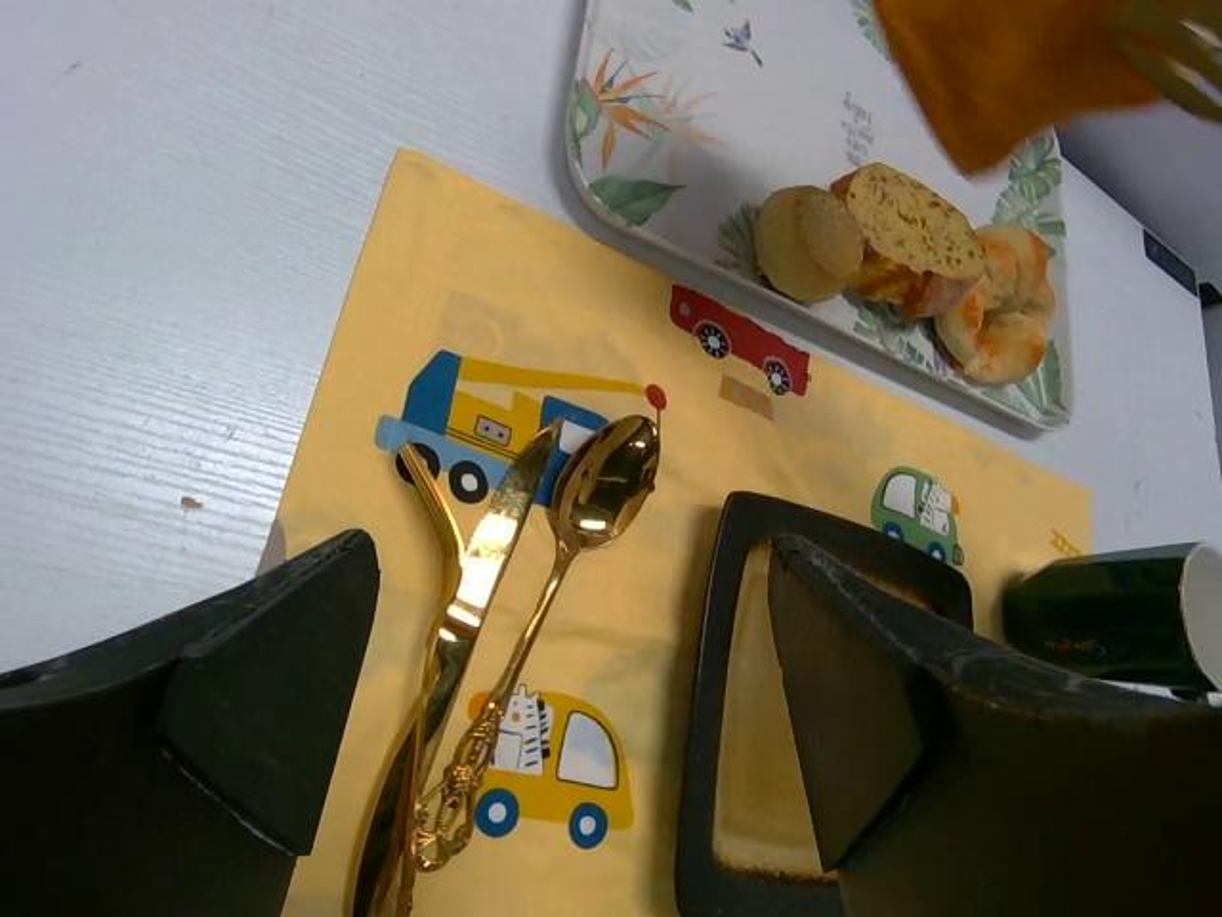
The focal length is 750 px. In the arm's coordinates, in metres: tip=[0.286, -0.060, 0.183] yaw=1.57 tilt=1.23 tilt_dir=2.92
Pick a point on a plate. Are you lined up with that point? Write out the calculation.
Plate: at (707, 104)
Spot straight below the gripper: (348, 612)
Offset right in the image ≈ 0.172 m
Offset up in the image ≈ 0.302 m
Image right, in the arm's axes = (cos(yaw), sin(yaw)) = (cos(1.57), sin(1.57)) = (0.001, 1.000)
Image up, in the arm's axes = (-sin(yaw), cos(yaw)) = (-1.000, 0.001)
Move = offset right × image right + offset up × image up = 0.172 × (0.001, 1.000) + 0.302 × (-1.000, 0.001) = (-0.302, 0.172) m
New position = tip + move = (0.286, -0.060) + (-0.302, 0.172) = (-0.016, 0.112) m
Length of the move = √((-0.302)² + 0.172²) = 0.348 m
Lined up (within 0.02 m)? 0.348 ≥ 0.02, so no
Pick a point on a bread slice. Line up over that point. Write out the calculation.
Bread slice: at (923, 262)
Spot straight below the gripper: (348, 612)
Offset right in the image ≈ 0.306 m
Offset up in the image ≈ 0.220 m
Image right, in the arm's axes = (cos(yaw), sin(yaw)) = (cos(1.57), sin(1.57)) = (0.001, 1.000)
Image up, in the arm's axes = (-sin(yaw), cos(yaw)) = (-1.000, 0.001)
Move = offset right × image right + offset up × image up = 0.306 × (0.001, 1.000) + 0.220 × (-1.000, 0.001) = (-0.220, 0.306) m
New position = tip + move = (0.286, -0.060) + (-0.220, 0.306) = (0.066, 0.246) m
Length of the move = √((-0.220)² + 0.306²) = 0.377 m
Already lined up (within 0.02 m)? 0.377 ≥ 0.02, so no
